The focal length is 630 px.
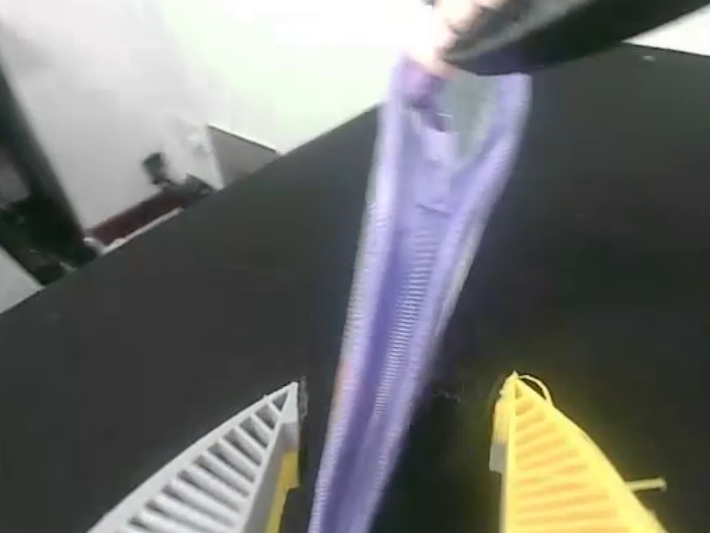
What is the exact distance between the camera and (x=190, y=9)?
130.6 centimetres

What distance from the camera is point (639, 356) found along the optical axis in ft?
1.15

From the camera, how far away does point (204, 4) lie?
4.145 ft

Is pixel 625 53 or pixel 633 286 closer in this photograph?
pixel 633 286

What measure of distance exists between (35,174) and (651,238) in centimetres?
136.3

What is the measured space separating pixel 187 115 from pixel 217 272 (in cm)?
118.2

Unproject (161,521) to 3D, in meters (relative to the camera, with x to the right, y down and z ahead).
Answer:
(-0.027, 0.036, 0.089)

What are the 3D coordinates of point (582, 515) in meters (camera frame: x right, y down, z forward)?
(0.033, 0.036, 0.092)

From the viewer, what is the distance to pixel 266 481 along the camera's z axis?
0.10 meters

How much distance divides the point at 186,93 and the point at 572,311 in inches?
51.93

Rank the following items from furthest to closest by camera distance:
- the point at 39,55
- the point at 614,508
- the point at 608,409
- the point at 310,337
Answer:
the point at 39,55
the point at 310,337
the point at 608,409
the point at 614,508

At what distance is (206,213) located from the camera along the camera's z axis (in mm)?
559

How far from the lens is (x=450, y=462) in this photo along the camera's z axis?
0.32m

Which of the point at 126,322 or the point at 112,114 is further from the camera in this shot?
the point at 112,114

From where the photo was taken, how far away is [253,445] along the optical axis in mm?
109

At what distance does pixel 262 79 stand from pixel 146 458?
1.02 meters

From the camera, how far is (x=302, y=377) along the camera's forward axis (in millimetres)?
387

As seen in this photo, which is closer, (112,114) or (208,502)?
(208,502)

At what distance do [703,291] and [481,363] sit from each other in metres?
0.14

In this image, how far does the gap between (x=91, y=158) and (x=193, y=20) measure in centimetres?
47.8

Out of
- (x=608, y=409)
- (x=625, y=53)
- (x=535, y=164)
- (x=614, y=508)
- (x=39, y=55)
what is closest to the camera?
(x=614, y=508)

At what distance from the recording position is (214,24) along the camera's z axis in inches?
50.27

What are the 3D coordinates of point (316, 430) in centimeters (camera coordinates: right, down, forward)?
(-2.1, 9.1, 35.3)
